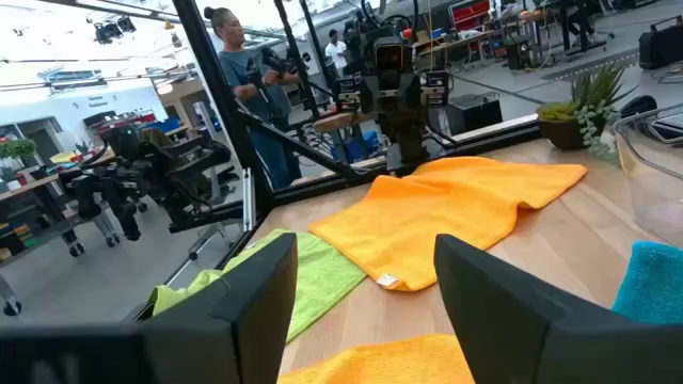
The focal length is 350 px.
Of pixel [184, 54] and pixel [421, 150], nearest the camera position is pixel [421, 150].
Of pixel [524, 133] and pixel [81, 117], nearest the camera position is pixel [524, 133].
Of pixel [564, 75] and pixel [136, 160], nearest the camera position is pixel [136, 160].
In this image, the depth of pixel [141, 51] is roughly 4.79 m.
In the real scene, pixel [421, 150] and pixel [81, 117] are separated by 5.16 m, point to point.
